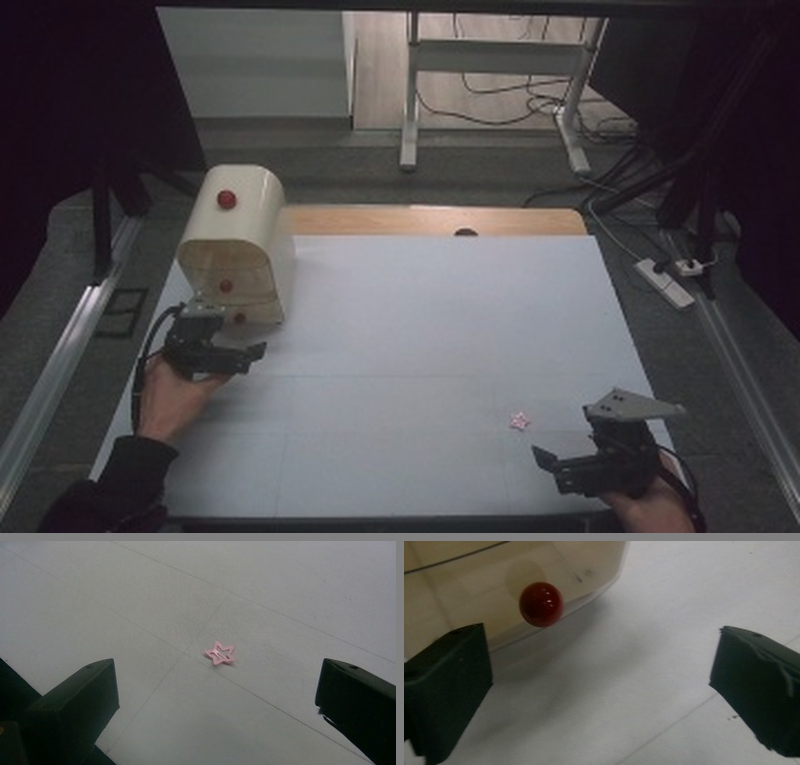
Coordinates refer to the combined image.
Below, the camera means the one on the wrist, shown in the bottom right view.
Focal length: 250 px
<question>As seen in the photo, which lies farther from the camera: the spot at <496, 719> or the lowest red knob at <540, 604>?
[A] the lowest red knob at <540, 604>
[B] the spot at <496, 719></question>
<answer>B</answer>
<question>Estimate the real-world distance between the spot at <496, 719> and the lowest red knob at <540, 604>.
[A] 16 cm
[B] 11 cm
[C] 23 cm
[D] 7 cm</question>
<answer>D</answer>
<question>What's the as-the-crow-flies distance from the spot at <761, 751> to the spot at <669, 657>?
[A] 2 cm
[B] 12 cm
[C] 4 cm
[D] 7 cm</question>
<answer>D</answer>
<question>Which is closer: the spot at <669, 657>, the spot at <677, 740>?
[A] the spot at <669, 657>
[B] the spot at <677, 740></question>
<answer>B</answer>
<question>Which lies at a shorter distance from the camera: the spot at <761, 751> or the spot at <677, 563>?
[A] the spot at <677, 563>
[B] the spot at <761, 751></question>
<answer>B</answer>
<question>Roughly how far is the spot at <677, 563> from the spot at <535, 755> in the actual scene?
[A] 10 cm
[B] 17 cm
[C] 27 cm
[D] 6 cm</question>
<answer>B</answer>
